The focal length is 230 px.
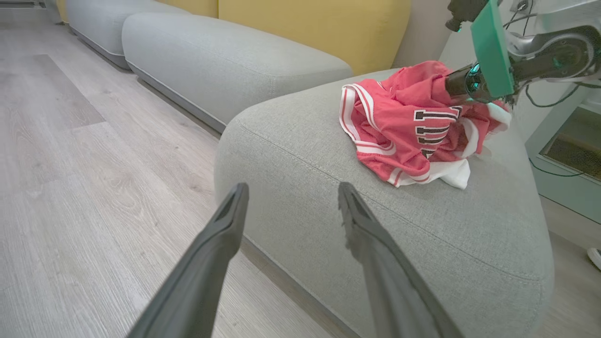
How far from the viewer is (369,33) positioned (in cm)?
97.8

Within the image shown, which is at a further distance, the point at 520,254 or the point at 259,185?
the point at 259,185

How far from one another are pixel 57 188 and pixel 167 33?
0.72 metres

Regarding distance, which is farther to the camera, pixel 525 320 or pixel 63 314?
pixel 63 314

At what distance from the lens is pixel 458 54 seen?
1.21 m

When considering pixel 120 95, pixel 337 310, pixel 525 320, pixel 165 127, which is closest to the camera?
pixel 525 320

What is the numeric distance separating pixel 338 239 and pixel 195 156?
691 millimetres

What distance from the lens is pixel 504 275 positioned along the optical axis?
247mm

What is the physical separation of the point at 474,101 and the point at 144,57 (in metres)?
1.33

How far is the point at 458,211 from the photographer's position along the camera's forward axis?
284 mm

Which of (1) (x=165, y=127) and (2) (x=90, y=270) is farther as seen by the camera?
(1) (x=165, y=127)

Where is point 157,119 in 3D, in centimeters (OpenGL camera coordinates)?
(-62.0, 18.6, -100.3)

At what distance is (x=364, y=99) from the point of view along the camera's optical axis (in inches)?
12.55

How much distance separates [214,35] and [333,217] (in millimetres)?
923

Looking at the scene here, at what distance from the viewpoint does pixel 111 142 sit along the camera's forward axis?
0.82 metres

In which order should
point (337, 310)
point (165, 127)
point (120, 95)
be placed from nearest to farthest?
1. point (337, 310)
2. point (165, 127)
3. point (120, 95)

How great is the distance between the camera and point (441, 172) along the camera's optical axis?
0.30 metres

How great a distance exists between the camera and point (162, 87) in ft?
3.51

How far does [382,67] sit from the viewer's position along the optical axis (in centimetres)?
111.5

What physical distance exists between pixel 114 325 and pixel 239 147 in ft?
1.32

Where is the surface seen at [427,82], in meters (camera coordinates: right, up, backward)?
(0.161, 0.098, -0.282)

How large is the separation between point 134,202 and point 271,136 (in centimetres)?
50.8

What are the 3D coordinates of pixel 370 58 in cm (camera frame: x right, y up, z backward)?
(32.3, 46.0, -102.7)
